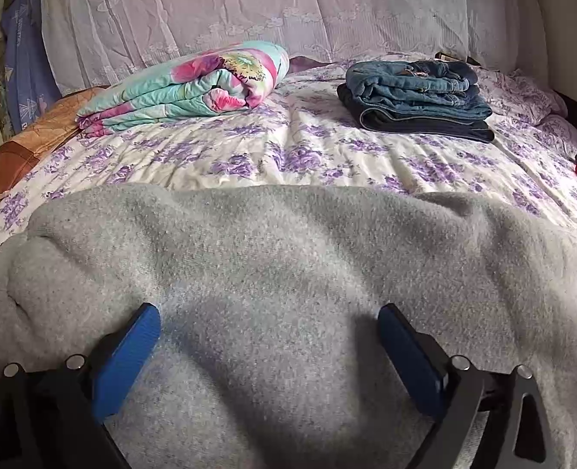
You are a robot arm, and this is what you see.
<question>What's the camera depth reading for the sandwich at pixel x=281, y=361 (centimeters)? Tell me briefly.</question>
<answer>The camera can't see the sandwich from here.</answer>
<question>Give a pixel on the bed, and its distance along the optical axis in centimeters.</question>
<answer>x=314, y=158, 27.1 cm</answer>
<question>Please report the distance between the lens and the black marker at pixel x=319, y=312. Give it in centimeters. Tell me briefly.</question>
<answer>I can't find the black marker in this picture.</answer>
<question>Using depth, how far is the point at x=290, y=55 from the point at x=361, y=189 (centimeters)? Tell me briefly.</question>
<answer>Looks like 76.5 cm.</answer>
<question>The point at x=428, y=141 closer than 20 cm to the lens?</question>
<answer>no</answer>
